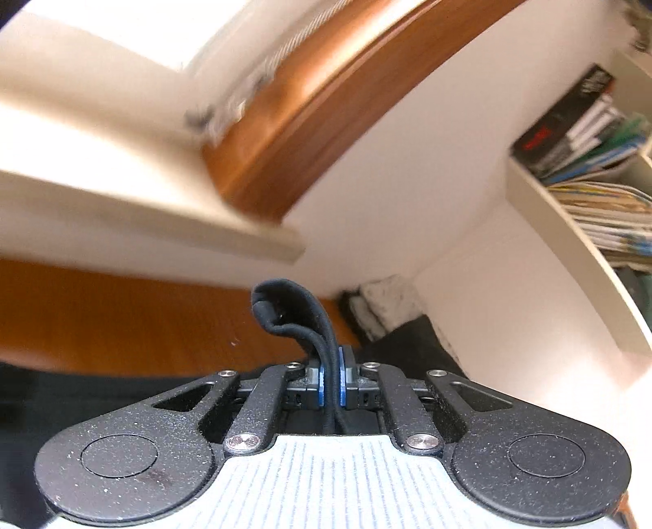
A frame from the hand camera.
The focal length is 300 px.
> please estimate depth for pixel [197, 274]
31.3 centimetres
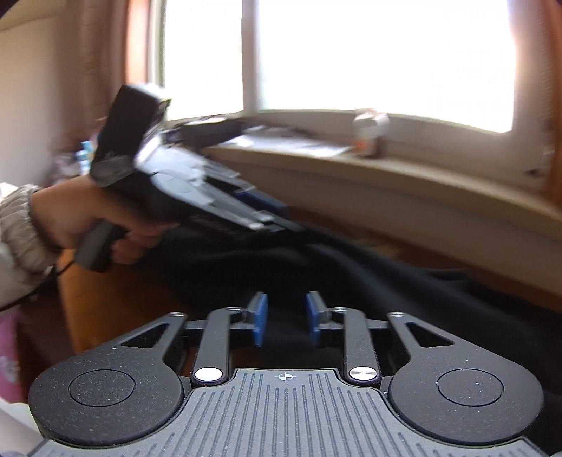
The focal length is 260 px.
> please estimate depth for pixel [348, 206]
43.6 centimetres
